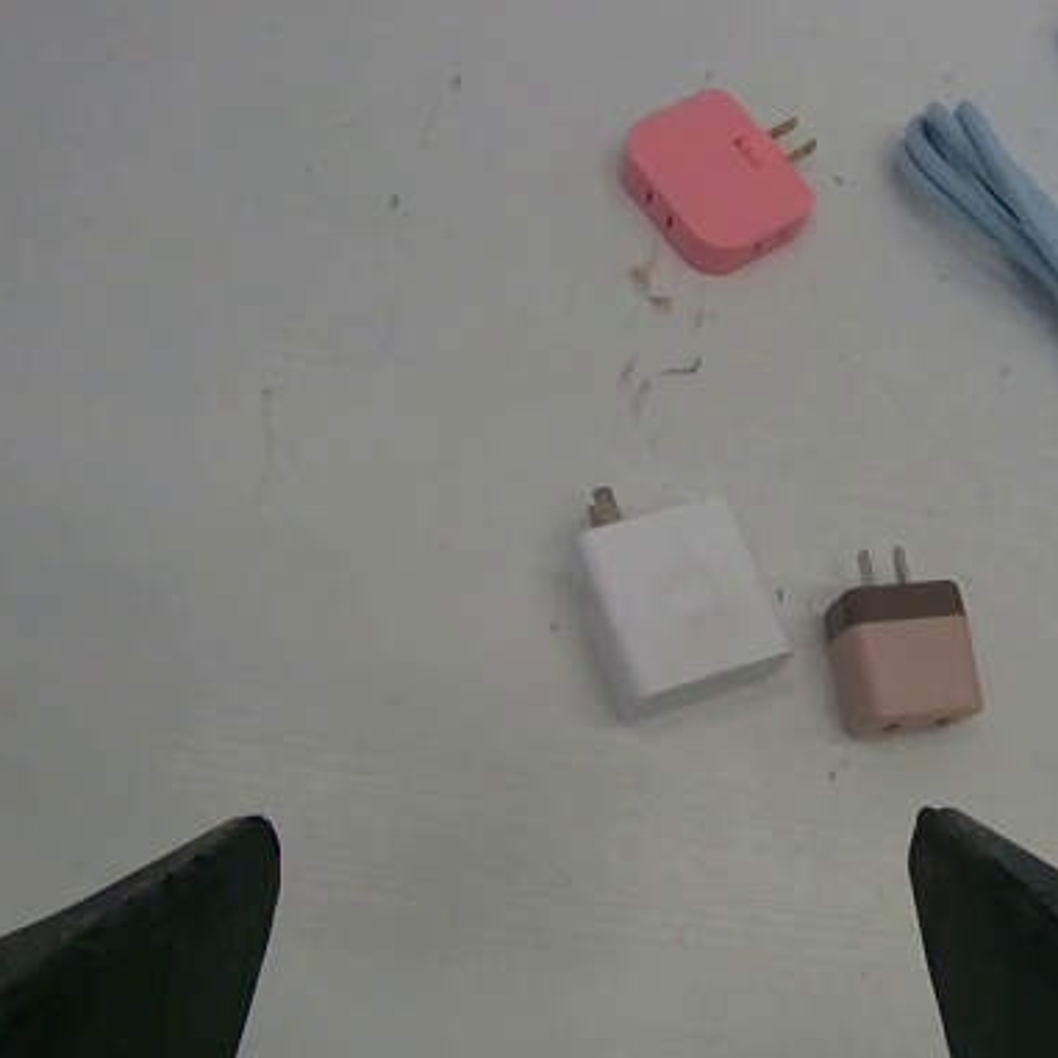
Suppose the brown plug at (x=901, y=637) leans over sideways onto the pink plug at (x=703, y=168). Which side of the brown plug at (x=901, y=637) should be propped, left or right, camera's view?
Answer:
Left.
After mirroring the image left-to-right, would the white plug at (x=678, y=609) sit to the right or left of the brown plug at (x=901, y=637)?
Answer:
Right.
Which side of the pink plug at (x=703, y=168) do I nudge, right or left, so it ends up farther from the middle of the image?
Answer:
Left.
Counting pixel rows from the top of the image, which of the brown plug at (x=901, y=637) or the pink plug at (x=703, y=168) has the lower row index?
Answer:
The pink plug.
